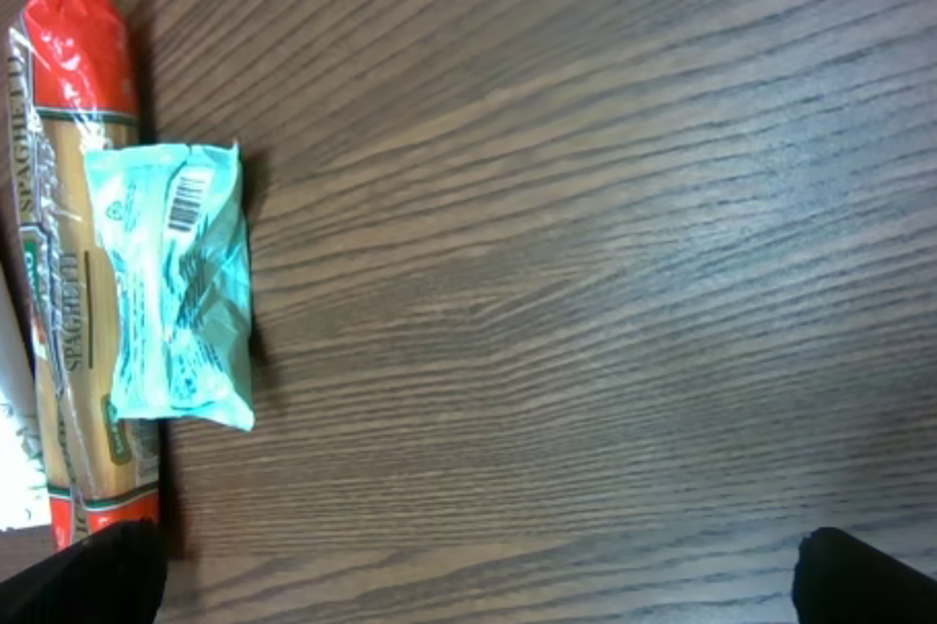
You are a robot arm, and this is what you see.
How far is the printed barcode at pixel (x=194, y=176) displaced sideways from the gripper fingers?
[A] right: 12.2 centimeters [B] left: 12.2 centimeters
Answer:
B
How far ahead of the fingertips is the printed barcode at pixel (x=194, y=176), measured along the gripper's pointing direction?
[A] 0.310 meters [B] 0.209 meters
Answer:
B
